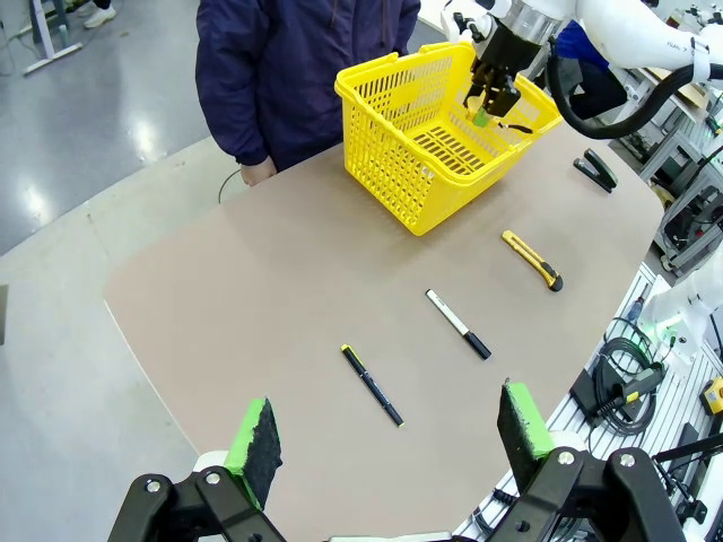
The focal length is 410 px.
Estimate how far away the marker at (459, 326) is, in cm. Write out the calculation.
Physical size ≈ 13.7 cm
Edge pixels: (427, 290), (488, 357)
Size in pixels = √((488 - 427)² + (357 - 290)²) = 91 px
Distance = focal length · physical size / size in pixels = 410 · 13.7 / 91 = 61.7 cm
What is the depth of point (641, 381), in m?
0.724
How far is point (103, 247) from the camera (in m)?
1.504
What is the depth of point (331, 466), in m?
0.473
